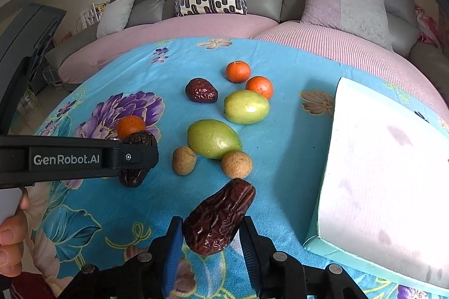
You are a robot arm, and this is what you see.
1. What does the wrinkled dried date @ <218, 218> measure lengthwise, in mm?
About 53 mm.
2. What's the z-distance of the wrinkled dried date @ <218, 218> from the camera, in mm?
It's 105 mm away.
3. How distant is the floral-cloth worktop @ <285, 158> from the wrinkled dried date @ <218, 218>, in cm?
It comes to 10.1 cm.
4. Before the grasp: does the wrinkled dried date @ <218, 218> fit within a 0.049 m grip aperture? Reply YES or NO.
YES
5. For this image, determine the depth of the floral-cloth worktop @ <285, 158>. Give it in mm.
Roughly 169 mm.
